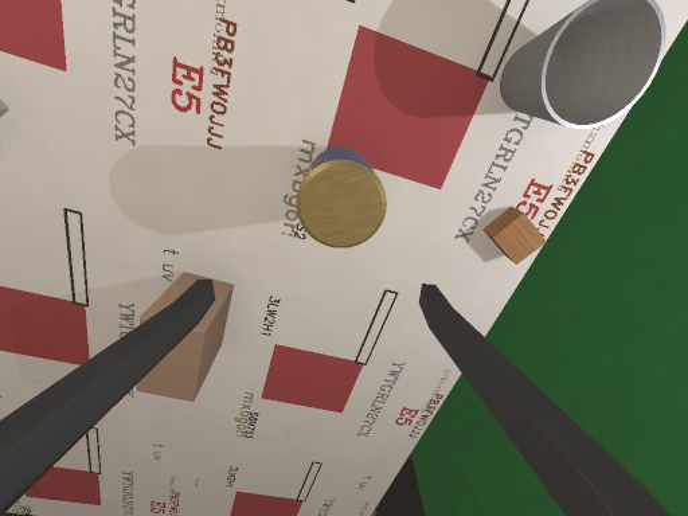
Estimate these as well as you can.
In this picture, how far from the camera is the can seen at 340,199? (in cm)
23.6 cm
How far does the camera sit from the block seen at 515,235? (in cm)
34.3 cm
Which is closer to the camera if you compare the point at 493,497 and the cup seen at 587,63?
the cup seen at 587,63
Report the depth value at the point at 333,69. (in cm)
29.1 cm
